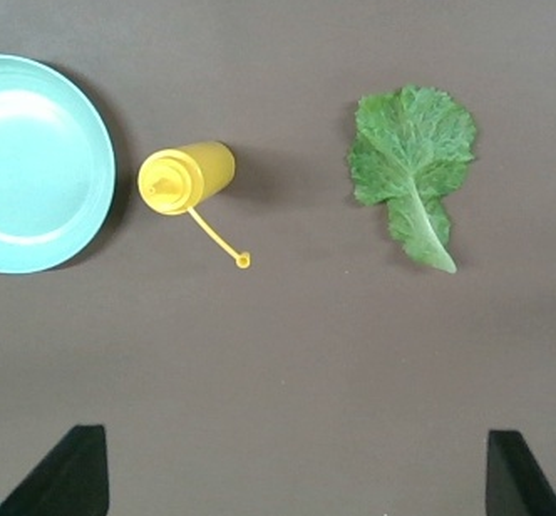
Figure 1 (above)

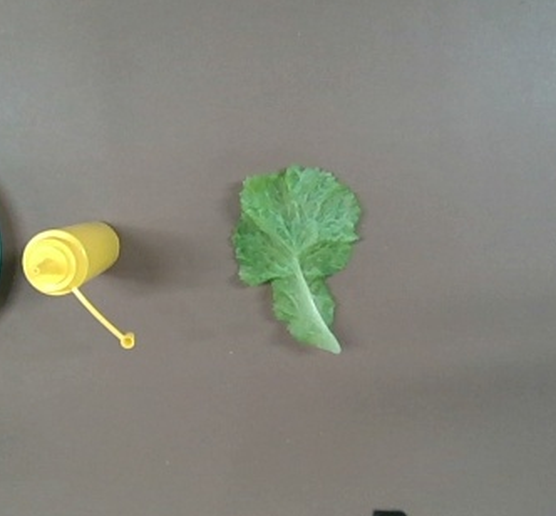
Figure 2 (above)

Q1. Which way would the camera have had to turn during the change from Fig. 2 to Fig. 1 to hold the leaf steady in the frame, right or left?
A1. Right.

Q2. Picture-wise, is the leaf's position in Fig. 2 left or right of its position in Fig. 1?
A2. Left.

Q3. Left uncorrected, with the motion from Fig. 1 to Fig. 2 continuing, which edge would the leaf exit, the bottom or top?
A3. Bottom.

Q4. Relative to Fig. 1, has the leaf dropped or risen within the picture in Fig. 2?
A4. Dropped.

